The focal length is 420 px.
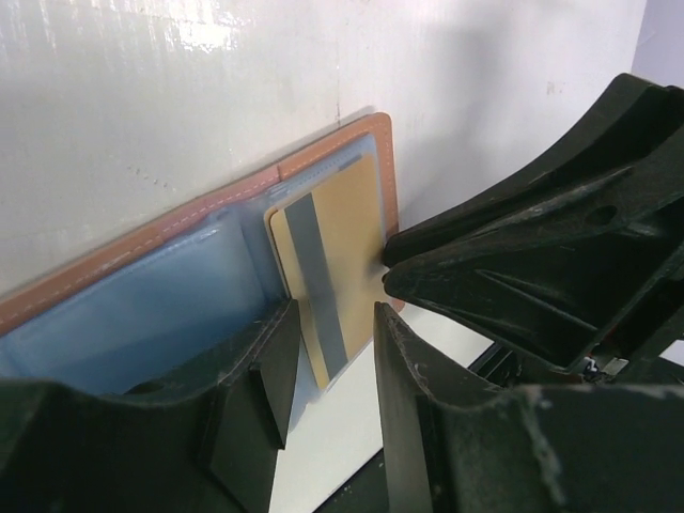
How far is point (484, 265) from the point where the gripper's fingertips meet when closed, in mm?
61

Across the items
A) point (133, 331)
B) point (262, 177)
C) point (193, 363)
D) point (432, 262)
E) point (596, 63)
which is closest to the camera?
point (193, 363)

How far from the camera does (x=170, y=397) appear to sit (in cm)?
6.6

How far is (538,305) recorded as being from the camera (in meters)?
0.164

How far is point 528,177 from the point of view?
0.575 ft

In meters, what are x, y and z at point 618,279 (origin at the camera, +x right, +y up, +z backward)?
(0.098, -0.007, -0.149)

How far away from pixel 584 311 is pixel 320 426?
125 millimetres

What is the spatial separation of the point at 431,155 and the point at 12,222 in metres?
0.171

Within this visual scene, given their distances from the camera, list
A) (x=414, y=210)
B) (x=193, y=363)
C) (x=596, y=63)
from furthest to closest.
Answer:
(x=596, y=63) > (x=414, y=210) > (x=193, y=363)

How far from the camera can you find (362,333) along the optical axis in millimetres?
197

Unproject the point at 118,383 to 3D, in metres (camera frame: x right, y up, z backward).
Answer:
(-0.061, -0.033, -0.111)

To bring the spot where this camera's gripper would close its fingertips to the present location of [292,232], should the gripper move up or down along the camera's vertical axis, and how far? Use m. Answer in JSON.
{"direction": "up", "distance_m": 0.026}

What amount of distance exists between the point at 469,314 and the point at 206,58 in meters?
0.133

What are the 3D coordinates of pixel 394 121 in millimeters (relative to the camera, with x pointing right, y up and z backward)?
(21, 60, -181)

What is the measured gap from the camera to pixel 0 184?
87 millimetres

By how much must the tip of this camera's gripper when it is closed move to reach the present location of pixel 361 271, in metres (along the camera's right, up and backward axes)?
(0.011, 0.011, -0.032)

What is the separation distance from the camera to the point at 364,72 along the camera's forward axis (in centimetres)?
15.9

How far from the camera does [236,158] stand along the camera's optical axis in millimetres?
128

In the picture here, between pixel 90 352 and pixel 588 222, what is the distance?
0.511ft

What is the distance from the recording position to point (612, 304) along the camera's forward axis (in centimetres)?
15.1

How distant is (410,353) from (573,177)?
0.119 m

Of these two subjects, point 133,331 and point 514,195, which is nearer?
point 133,331

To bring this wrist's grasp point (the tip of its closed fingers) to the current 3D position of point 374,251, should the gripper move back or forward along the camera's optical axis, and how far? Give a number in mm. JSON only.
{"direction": "forward", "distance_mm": 36}

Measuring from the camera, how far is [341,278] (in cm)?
17.1

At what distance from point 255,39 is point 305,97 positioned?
0.081ft

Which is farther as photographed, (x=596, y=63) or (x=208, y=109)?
(x=596, y=63)

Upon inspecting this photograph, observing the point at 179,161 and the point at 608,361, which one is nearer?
the point at 179,161
